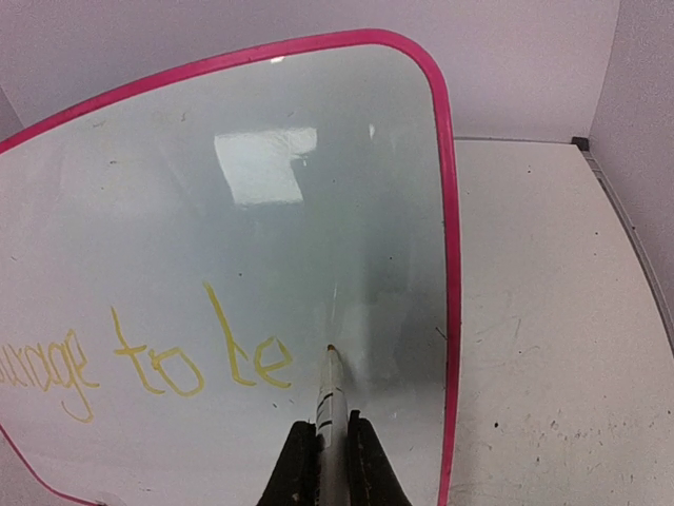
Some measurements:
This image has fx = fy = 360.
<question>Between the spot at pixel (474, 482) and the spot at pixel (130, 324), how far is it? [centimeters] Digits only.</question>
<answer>25.7</answer>
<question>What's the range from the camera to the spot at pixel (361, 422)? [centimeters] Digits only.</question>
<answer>8.8</answer>
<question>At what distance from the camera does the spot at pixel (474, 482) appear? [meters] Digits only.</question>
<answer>0.222</answer>
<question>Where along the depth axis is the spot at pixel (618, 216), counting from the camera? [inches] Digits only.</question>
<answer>14.2</answer>
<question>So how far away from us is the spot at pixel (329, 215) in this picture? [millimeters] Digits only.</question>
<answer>134</answer>
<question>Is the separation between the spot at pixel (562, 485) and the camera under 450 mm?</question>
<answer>yes</answer>
